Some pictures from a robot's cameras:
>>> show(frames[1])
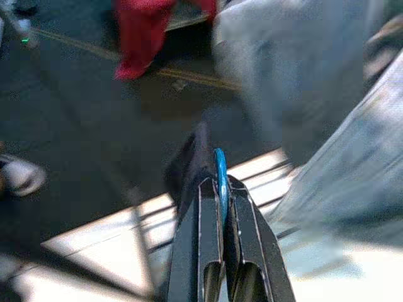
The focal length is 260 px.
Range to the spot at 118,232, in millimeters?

827

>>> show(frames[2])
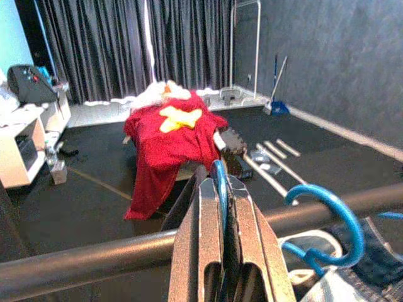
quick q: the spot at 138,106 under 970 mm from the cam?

No

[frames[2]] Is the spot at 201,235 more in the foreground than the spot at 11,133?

Yes

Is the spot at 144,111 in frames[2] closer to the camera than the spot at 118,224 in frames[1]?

No

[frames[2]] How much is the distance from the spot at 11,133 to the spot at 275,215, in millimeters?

1622

